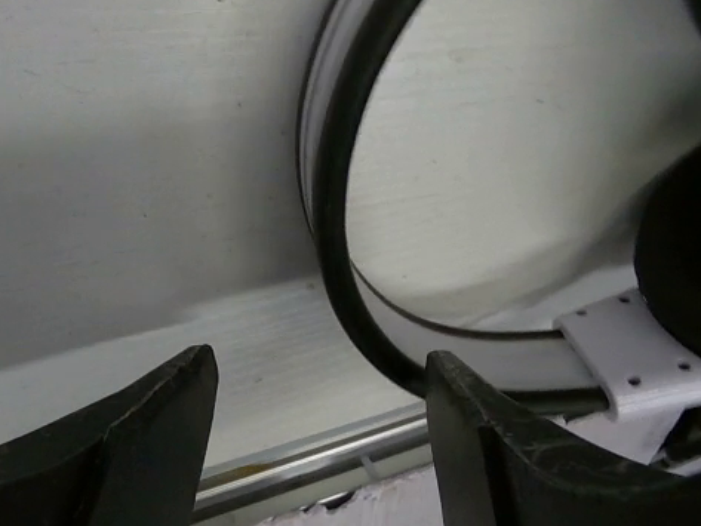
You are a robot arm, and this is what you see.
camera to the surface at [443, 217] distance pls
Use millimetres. 179 millimetres
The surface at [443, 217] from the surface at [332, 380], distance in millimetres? 68 millimetres
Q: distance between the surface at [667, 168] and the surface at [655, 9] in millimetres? 61 millimetres
